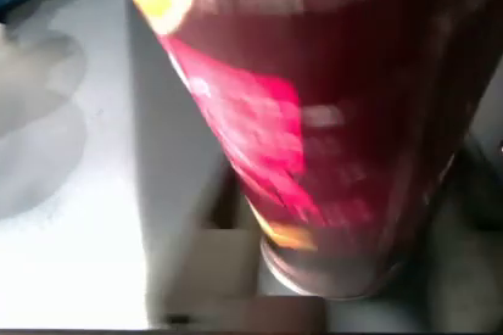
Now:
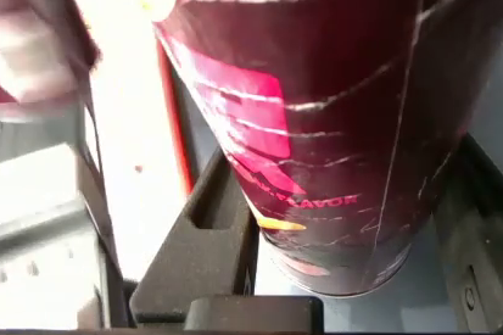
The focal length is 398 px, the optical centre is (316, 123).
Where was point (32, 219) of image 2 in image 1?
out of view
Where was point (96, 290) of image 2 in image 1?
out of view
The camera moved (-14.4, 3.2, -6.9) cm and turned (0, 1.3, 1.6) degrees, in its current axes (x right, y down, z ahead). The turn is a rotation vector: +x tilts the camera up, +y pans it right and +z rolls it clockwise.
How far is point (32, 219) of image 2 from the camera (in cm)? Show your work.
Match in image 1: out of view, so can't triangulate
Depth: about 35.2 cm
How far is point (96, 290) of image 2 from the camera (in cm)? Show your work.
Match in image 1: out of view, so can't triangulate
Depth: about 33.6 cm
